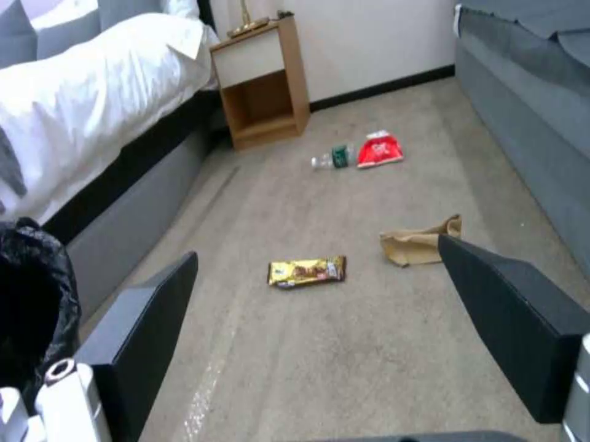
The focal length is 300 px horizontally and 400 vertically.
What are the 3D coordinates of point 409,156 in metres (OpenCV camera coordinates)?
(0.422, -0.168, 1.106)

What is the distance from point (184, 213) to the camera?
1317 millimetres

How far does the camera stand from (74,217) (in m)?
0.883

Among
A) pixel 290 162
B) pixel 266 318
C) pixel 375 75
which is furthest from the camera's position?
pixel 375 75

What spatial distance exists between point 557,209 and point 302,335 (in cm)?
57.6

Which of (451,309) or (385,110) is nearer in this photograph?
(451,309)

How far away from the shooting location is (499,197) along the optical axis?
79.4 centimetres

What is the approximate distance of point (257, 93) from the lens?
6.225ft

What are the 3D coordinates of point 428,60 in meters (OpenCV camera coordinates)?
(0.728, -0.644, 1.637)

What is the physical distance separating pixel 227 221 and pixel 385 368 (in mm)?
757

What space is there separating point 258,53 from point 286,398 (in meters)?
1.292

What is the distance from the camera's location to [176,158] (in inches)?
54.95

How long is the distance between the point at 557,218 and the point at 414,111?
2.837 ft

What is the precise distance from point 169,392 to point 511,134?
40.02 inches

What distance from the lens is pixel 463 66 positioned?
134.6 cm

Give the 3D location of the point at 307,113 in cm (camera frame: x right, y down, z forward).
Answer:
(7.9, -46.6, 179.6)

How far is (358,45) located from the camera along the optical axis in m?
1.686

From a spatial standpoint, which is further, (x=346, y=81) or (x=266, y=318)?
(x=346, y=81)

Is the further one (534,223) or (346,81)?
(346,81)

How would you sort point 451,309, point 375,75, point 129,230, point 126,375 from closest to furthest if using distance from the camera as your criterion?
1. point 126,375
2. point 451,309
3. point 129,230
4. point 375,75

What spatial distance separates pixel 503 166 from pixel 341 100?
3.540 feet

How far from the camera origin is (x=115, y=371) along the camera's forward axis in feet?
0.233

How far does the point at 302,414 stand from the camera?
1.715 feet
